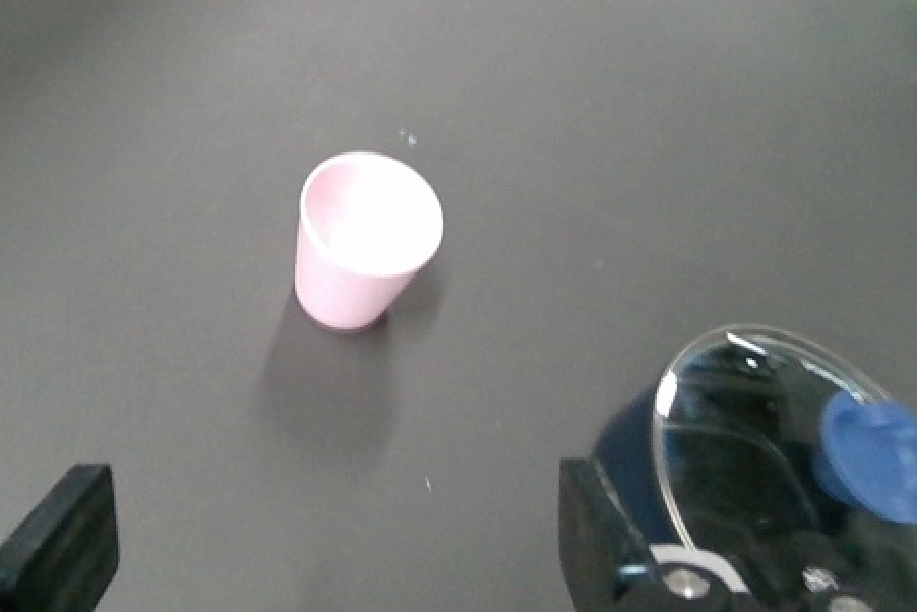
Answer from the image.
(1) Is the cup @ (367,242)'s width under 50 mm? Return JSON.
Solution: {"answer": false}
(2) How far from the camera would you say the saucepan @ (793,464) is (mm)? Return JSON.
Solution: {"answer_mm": 376}
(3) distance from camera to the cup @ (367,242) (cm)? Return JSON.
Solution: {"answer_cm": 44.3}
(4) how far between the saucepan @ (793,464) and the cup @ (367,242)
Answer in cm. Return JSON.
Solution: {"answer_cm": 24.1}
